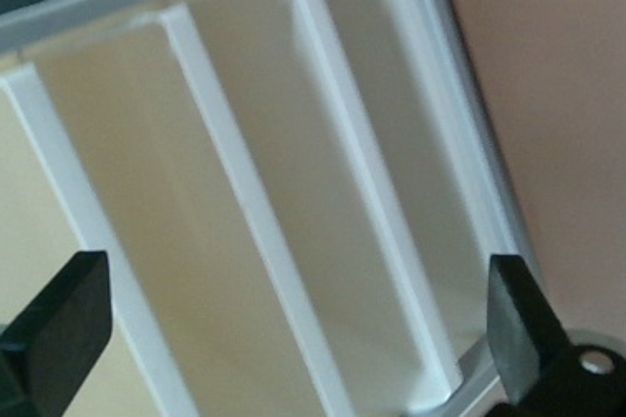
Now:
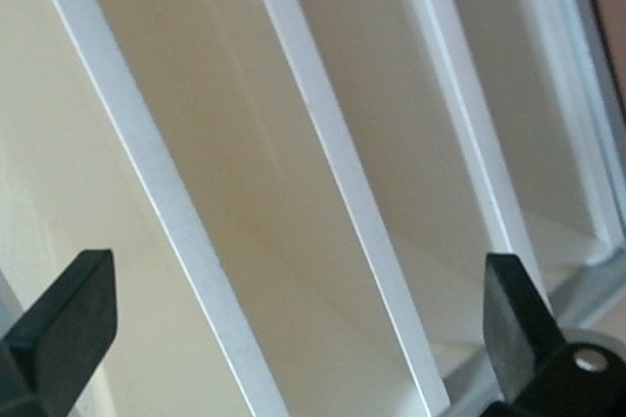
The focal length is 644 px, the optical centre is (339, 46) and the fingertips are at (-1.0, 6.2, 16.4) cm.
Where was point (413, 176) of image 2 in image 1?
[334, 257]
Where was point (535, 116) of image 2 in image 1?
[437, 196]
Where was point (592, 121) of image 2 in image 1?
[484, 197]
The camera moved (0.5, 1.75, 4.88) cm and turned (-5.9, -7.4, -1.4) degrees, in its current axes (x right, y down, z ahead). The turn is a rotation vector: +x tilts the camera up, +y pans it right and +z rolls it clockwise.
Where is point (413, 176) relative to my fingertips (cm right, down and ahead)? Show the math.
Same point in image 1: (334, 257)
Lens distortion: small, but the point shifts too little to triangulate reliably
Estimated depth ≈ 30.3 cm
Right of the camera = (x - centre x) · depth / focal length = (413 - 339) · 30.3 / 644 = 3.5 cm
Down from the camera = (y - centre y) · depth / focal length = (176 - 46) · 30.3 / 644 = 6.1 cm
From the fingertips = (right, down, depth) - fingertips = (3.5, 6.1, 30.3) - (-1.0, 6.2, 16.4) = (4.5, -0.1, 13.9) cm
Would closing now pinch that exact spot? no
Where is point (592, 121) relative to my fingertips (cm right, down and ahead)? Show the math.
Same point in image 1: (484, 197)
Lens distortion: small
With the camera's turn undone = (484, 197) rotated by (5.9, 7.4, 1.4) degrees = (568, 137)
Shift in x = 568 - 592 = -24 px
Pixels from centre = 568 - 339 = 229 px
Depth = (focal length · move right - pixels from centre · move ahead) / shift = (644 · 0.5 - 229 · 4.88) / (-24) = (322 - 1117.52) / (-24) = -795.52 / (-24) = 33.1 cm
Right of the camera = (x - centre x) · depth / focal length = (592 - 339) · 33.1 / 644 = 13.0 cm
Down from the camera = (y - centre y) · depth / focal length = (121 - 46) · 33.1 / 644 = 3.9 cm
From the fingertips = (right, down, depth) - fingertips = (13.0, 3.9, 33.1) - (-1.0, 6.2, 16.4) = (14.0, -2.3, 16.7) cm
Would closing now pinch that exact spot? no
